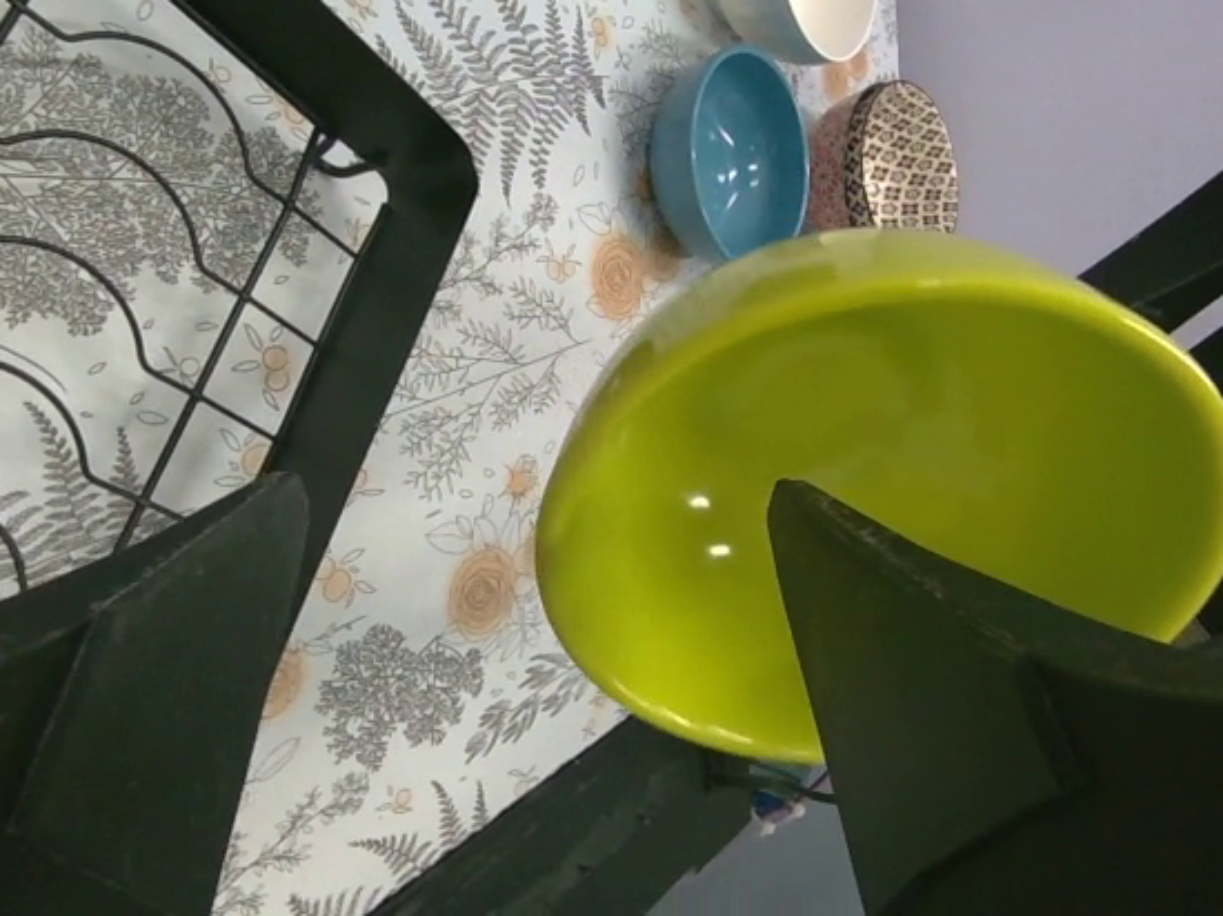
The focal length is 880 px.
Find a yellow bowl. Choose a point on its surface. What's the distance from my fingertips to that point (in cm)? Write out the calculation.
Where the fingertips would meet: at (534, 496), depth ≈ 14.9 cm
Yellow bowl: at (919, 372), depth ≈ 17.1 cm
Ahead = object depth − fingertip depth = 17.1 − 14.9 = 2.2 cm
Right of the fingertips ≈ 7.5 cm
Down from the fingertips ≈ -2.2 cm
Straight-line distance = √(ahead² + right² + down²) = √(2.2² + 7.5² + (-2.2)²) = 8.1 cm
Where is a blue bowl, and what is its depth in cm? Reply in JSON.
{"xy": [726, 143], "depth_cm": 48.8}
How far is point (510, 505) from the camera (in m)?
0.402
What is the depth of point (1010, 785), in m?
0.073
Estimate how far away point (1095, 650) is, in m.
0.076
